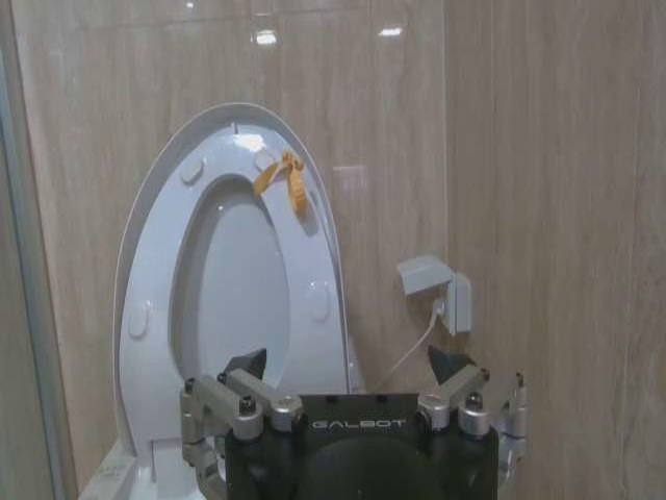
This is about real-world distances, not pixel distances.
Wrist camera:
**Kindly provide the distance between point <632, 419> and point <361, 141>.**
682 millimetres

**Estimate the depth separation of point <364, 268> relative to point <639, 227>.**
556 millimetres

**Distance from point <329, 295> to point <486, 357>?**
392 millimetres

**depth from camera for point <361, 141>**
888 millimetres

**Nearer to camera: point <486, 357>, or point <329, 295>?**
point <329, 295>

